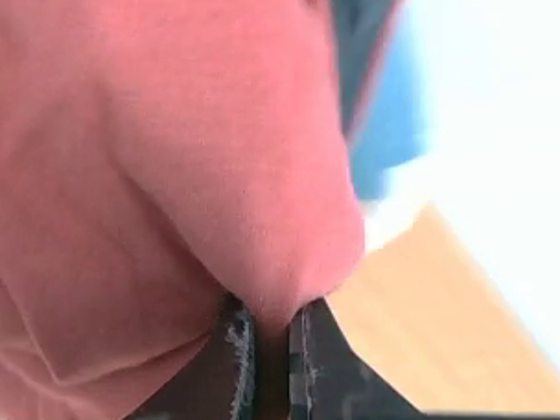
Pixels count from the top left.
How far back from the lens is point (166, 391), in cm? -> 9.4 cm
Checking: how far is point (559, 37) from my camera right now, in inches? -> 17.4 in
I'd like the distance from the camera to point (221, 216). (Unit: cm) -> 13.5 cm
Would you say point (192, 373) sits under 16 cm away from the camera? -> Yes
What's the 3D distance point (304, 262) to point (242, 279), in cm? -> 1.2 cm
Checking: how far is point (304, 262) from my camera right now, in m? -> 0.136 m
